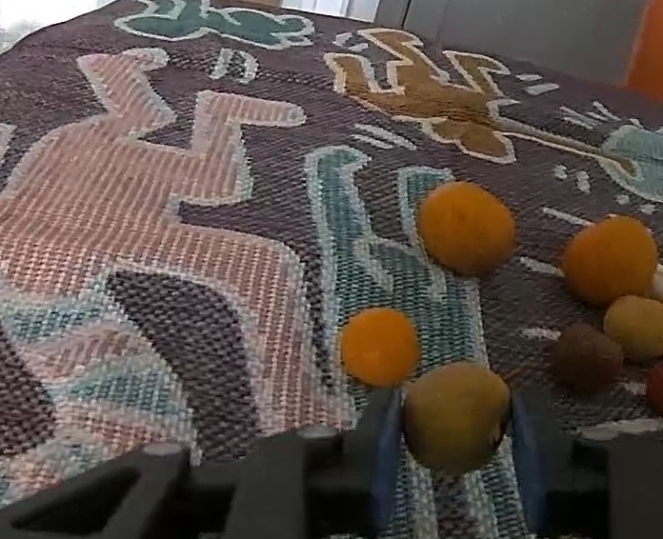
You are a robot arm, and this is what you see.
How much distance separates the camera from the spot at pixel (628, 306)? A rough figure will do. Answer: 250mm
Which is closer to where the photo was taken from, the spot at pixel (268, 510) or the spot at pixel (592, 334)? Answer: the spot at pixel (268, 510)
How far is the spot at pixel (264, 403) from where the picture was taken? A rough figure will do. Answer: 207mm
